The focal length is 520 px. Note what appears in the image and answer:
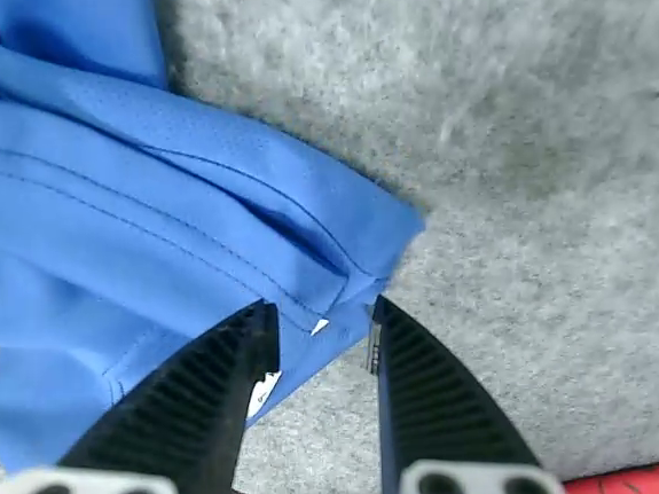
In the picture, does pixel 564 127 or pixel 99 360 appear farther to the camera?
pixel 99 360

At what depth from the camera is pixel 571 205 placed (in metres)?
0.144

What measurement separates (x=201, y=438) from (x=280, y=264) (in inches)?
2.55

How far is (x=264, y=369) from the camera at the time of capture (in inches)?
4.81

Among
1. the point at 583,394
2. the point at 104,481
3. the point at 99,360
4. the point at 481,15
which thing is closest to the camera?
the point at 104,481

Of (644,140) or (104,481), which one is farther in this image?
(644,140)

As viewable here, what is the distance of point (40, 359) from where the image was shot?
173mm

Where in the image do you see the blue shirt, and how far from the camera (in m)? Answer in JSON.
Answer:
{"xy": [124, 210], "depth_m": 0.137}

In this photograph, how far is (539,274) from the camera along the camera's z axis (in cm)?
16.0

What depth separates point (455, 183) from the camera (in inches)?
5.50

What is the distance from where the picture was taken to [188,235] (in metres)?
0.142

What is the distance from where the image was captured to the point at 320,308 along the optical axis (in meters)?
0.158

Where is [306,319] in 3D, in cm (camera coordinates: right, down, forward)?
(-0.7, 2.2, 16.1)

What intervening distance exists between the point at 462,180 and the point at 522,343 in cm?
7.3

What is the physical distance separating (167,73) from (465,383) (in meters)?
0.095

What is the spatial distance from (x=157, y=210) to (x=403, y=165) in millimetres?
66

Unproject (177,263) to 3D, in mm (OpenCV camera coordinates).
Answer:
(-43, 5, 146)

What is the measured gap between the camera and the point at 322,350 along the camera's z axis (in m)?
0.175
